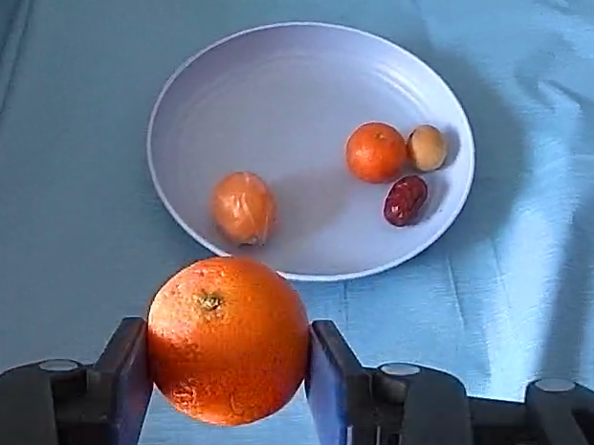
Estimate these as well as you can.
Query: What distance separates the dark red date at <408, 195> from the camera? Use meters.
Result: 0.398 m
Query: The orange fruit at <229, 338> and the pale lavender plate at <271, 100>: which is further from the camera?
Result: The pale lavender plate
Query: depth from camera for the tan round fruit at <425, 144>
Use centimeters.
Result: 41.8 cm
